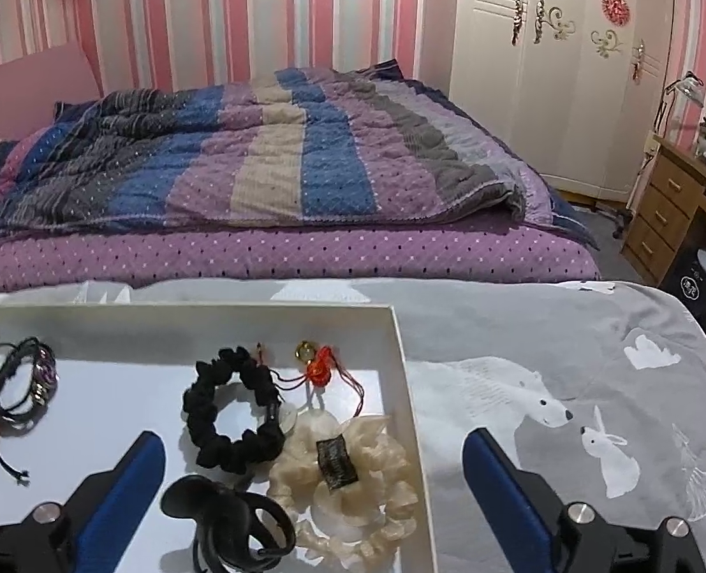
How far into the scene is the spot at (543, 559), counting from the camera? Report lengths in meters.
About 0.059 meters.
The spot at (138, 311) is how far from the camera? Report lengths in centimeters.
Close to 22.5 centimeters.
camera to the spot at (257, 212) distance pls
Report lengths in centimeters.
About 84.9 centimeters.
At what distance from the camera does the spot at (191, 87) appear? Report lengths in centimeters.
226.1 centimeters from the camera.
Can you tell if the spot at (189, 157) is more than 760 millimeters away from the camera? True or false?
true
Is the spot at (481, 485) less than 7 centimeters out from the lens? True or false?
false
